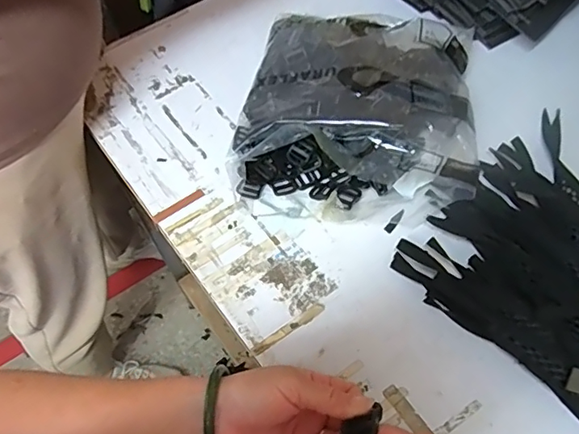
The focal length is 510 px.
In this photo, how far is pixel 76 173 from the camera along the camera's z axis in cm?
60.4

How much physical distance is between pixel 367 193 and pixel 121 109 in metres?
0.321

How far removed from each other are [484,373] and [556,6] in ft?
1.590

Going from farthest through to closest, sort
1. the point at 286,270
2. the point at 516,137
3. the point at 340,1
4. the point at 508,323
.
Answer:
1. the point at 340,1
2. the point at 516,137
3. the point at 286,270
4. the point at 508,323

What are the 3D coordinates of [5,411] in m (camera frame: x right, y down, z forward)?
(-0.189, 0.131, 0.332)

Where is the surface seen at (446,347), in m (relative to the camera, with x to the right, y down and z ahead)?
(0.157, 0.130, 0.488)

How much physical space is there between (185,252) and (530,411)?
378mm

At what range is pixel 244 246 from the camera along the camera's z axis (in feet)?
1.794

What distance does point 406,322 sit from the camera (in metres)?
0.500

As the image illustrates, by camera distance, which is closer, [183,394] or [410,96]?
[183,394]

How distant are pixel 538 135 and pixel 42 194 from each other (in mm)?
570

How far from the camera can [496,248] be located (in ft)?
1.690

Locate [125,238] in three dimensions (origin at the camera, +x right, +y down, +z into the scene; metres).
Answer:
(-0.368, 0.052, 1.155)

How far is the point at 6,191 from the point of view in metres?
0.526

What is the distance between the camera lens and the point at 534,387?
45.9 centimetres

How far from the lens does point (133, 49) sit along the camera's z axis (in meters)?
0.695

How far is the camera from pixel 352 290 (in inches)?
20.34

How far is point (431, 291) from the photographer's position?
0.505m

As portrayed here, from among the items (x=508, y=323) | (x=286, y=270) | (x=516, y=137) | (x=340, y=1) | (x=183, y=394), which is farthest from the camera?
(x=340, y=1)

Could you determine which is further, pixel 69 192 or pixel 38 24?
pixel 69 192

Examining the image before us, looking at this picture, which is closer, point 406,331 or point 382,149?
point 406,331

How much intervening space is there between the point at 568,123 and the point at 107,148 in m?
0.556

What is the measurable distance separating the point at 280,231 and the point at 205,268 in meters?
0.090
